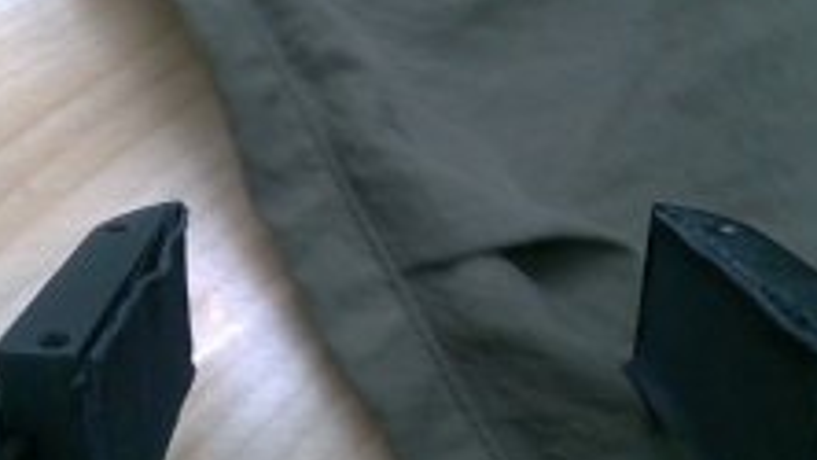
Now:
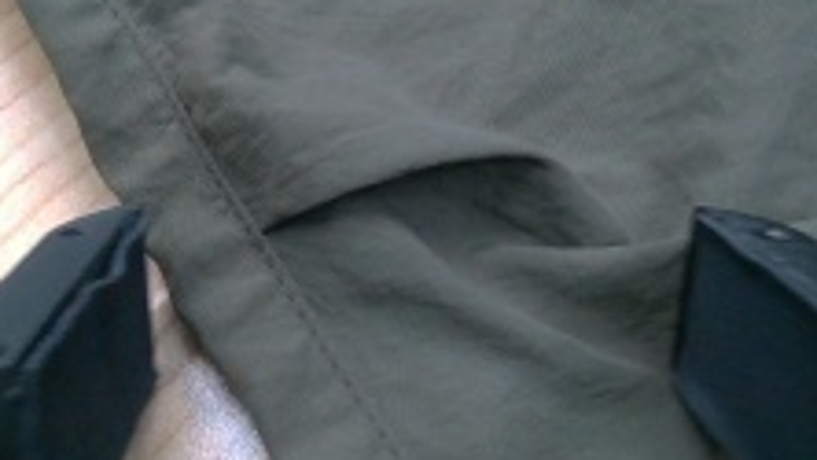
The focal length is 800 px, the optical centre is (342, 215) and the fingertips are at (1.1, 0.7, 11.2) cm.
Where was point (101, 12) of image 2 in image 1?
[266, 66]
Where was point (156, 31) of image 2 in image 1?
[313, 88]
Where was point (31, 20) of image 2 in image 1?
[212, 68]
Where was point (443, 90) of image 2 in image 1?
[534, 166]
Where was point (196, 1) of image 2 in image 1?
[355, 68]
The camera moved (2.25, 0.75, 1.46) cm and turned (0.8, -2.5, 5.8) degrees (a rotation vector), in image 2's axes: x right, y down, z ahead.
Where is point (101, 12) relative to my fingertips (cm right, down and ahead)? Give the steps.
Match in image 1: (266, 66)
Lens distortion: small
Corrected for the turn = (266, 66) rotated by (-0.8, 2.5, -5.8) degrees = (287, 85)
Disparity in x = 287 - 101 = 186 px
Pixels from centre = 287 - 342 = -55 px
Depth = (focal length · move right - pixels from centre · move ahead) / disparity = (800 · 2.25 - (-55) · 1.46) / 186 = (1800 - (-80.3)) / 186 = 1880.3 / 186 = 10.1 cm
Right of the camera = (x - centre x) · depth / focal length = (101 - 342) · 10.1 / 800 = -3.0 cm
Down from the camera = (y - centre y) · depth / focal length = (12 - 215) · 10.1 / 800 = -2.6 cm
Offset = (right, down, depth) - fingertips = (-3.0, -2.6, 10.1) - (1.1, 0.7, 11.2) = (-4.1, -3.3, -1.1) cm
Between the fingers? no
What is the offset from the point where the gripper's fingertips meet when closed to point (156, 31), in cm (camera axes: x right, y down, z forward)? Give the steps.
Match in image 1: (313, 88)
Lens distortion: small
Corrected for the turn = (313, 88) rotated by (-0.8, 2.5, -5.8) degrees = (336, 101)
Disparity in x = 336 - 156 = 180 px
Pixels from centre = 336 - 342 = -6 px
Depth = (focal length · move right - pixels from centre · move ahead) / disparity = (800 · 2.25 - (-6) · 1.46) / 180 = (1800 - (-8.76)) / 180 = 1808.76 / 180 = 10.0 cm
Right of the camera = (x - centre x) · depth / focal length = (156 - 342) · 10.0 / 800 = -2.3 cm
Down from the camera = (y - centre y) · depth / focal length = (31 - 215) · 10.0 / 800 = -2.3 cm
Offset = (right, down, depth) - fingertips = (-2.3, -2.3, 10.0) - (1.1, 0.7, 11.2) = (-3.4, -3.0, -1.2) cm
Between the fingers? no
